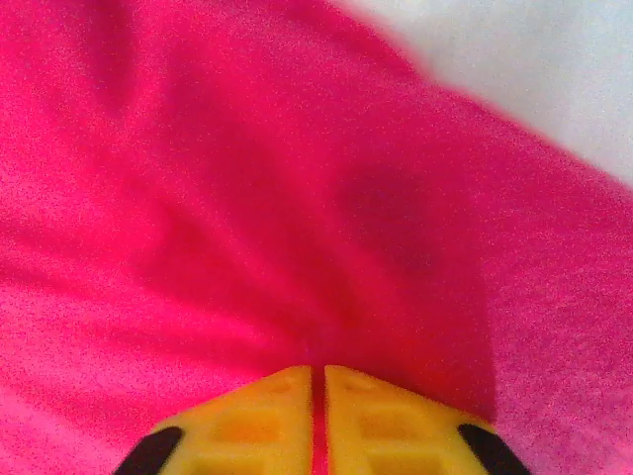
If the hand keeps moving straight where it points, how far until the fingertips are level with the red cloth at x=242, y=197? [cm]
1.2cm.
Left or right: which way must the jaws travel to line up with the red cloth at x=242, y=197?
Left.
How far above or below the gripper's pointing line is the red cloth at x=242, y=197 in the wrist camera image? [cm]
Up 4.3cm.
